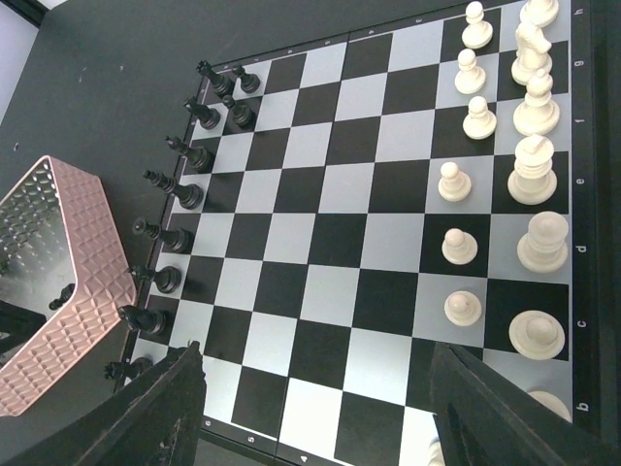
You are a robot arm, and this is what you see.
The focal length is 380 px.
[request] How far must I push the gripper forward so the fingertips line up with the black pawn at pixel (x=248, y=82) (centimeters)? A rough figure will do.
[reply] Around 23 cm to go.
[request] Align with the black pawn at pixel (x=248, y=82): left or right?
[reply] Looks like left.
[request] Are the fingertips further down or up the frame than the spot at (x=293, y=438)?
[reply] In the frame, the fingertips appear further up.
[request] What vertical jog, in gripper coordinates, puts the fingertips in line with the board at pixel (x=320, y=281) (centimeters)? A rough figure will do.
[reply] It's 5 cm down.
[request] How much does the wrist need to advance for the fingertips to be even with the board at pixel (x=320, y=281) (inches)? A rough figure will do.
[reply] 4 in or so.
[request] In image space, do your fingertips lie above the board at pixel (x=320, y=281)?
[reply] No.
